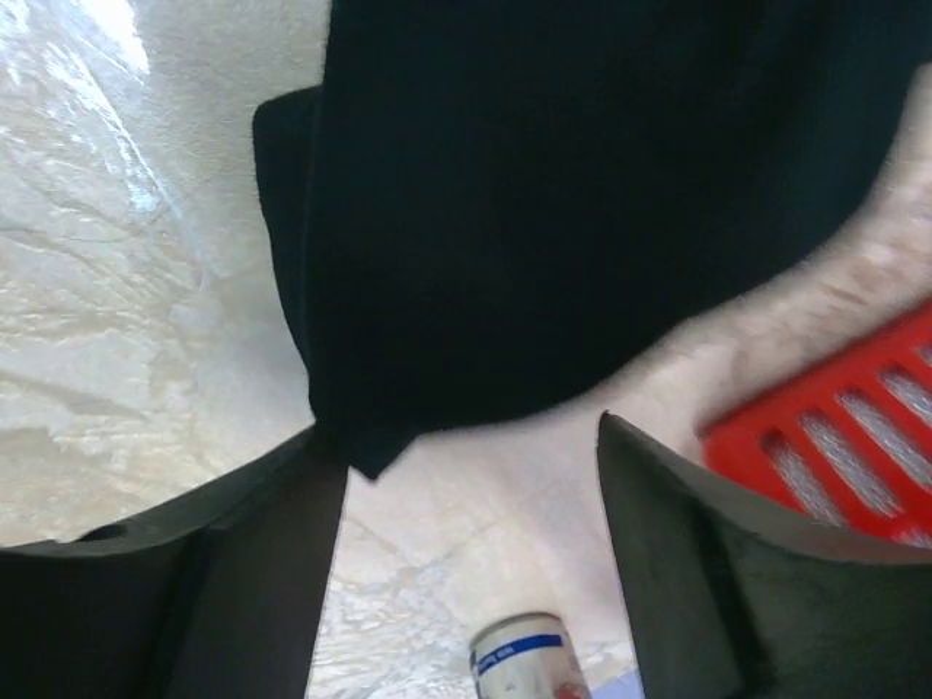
<question>Should the TCP slide left or right to align with the can?</question>
<answer>Right</answer>
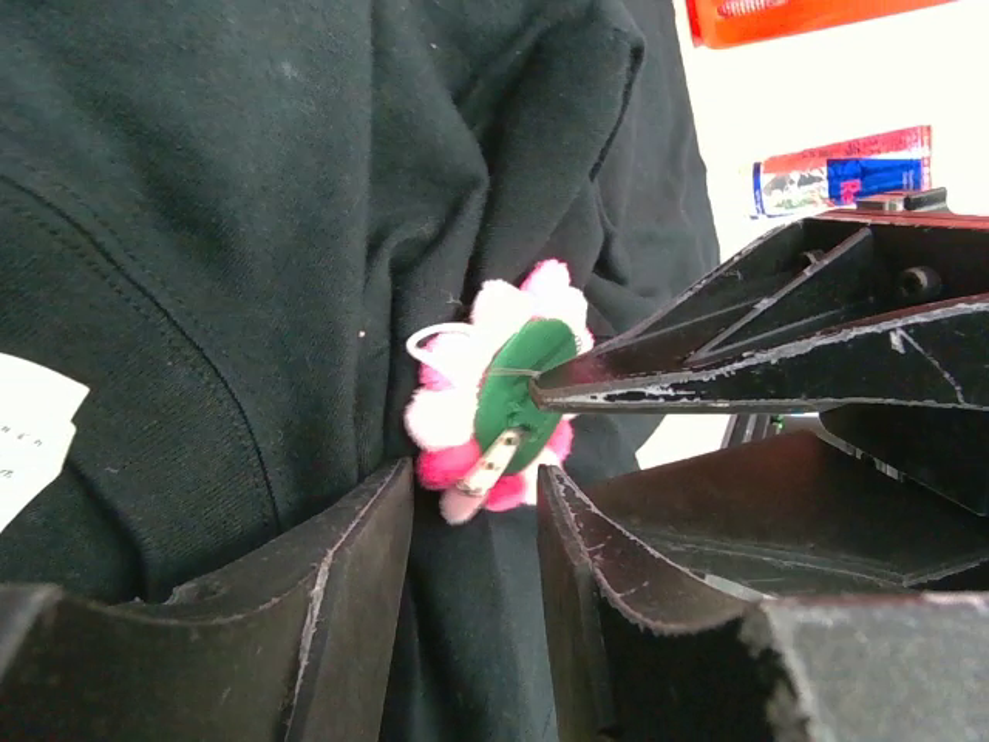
<question>Should the TCP slide left or right to align with the white label at 31,425?</question>
<answer>Left</answer>
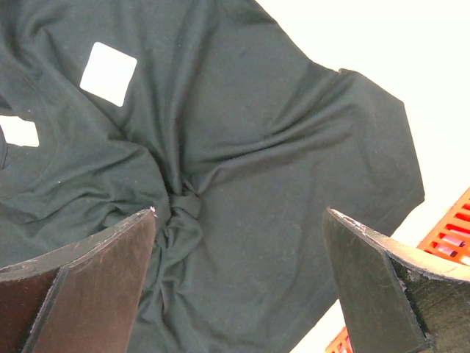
<question>Should the TCP slide left or right to align with the red basket at 450,236?</question>
<answer>Right</answer>
